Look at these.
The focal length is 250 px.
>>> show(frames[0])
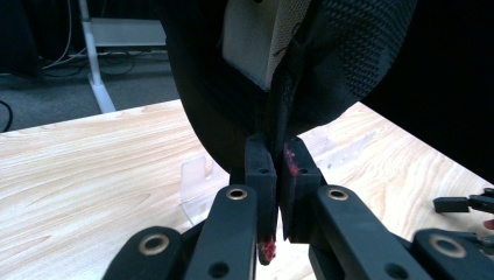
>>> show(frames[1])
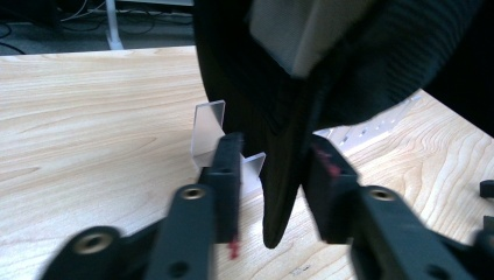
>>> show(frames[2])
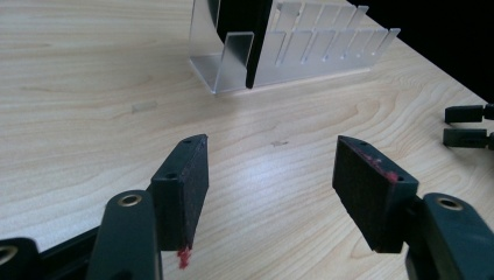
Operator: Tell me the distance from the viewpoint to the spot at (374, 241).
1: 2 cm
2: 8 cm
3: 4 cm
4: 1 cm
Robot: 2: 8 cm
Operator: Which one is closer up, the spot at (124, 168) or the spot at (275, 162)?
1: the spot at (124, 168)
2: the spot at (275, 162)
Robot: 1: the spot at (124, 168)
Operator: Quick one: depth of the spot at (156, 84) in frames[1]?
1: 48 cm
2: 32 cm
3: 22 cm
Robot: 2: 32 cm
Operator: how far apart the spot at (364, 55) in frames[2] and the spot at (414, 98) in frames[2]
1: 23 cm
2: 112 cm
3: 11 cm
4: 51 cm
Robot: 3: 11 cm
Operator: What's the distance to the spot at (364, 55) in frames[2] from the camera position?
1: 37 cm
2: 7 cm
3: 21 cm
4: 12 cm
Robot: 1: 37 cm
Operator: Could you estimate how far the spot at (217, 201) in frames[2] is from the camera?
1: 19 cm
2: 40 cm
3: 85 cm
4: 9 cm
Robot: 1: 19 cm
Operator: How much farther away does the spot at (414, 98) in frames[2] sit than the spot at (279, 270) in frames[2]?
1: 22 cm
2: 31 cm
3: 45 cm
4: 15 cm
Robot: 1: 22 cm
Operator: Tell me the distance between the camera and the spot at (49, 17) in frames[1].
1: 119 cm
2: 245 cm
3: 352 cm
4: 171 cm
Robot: 1: 119 cm
